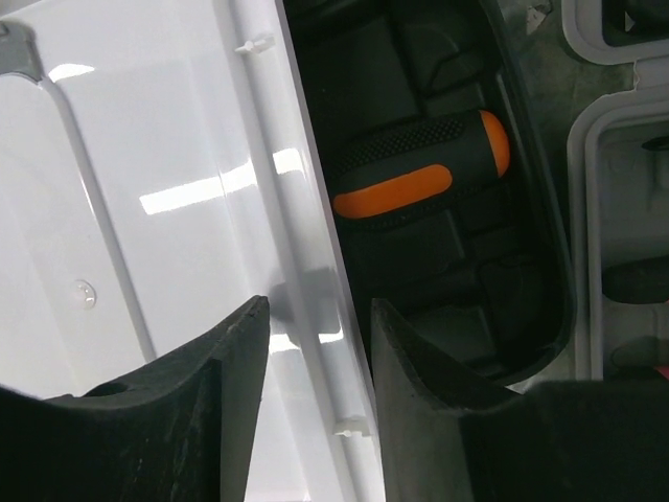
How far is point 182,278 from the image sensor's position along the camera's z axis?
167 millimetres

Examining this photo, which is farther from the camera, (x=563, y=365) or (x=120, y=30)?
(x=563, y=365)

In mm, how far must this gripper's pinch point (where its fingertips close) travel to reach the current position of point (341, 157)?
51

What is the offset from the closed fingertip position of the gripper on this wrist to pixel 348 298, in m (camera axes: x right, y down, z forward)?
(0.010, -0.002, 0.003)

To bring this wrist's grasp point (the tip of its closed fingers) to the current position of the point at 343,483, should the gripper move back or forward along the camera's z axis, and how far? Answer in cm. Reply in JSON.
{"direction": "forward", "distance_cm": 2.0}

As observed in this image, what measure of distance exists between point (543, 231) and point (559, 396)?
4.98 inches

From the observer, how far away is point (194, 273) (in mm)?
165

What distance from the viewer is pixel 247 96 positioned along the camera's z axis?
0.458ft

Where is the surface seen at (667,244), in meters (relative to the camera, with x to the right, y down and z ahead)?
(0.117, -0.002, 0.157)

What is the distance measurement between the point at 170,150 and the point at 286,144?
0.044 metres

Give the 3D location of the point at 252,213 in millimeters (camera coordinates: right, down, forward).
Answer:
(-27, -12, 150)

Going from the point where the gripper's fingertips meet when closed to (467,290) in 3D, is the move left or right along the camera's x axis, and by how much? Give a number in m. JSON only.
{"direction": "right", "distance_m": 0.054}

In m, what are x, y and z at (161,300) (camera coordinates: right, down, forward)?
(-0.065, 0.019, 0.171)

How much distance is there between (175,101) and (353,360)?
0.106m

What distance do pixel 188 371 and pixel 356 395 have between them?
91 mm

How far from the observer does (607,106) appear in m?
0.138

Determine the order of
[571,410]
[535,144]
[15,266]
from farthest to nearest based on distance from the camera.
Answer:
[15,266]
[535,144]
[571,410]

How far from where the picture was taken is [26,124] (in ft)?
0.540

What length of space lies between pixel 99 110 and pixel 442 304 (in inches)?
5.54

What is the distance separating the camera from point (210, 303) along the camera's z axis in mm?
166

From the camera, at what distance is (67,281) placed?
179 millimetres

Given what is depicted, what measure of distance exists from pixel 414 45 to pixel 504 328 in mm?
106

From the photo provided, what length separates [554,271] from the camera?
0.487ft

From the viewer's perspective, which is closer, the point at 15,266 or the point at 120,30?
the point at 120,30

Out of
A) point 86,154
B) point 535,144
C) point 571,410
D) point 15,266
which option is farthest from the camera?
point 15,266

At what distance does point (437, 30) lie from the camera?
6.02 inches

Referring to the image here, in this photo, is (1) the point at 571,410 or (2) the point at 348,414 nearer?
(1) the point at 571,410
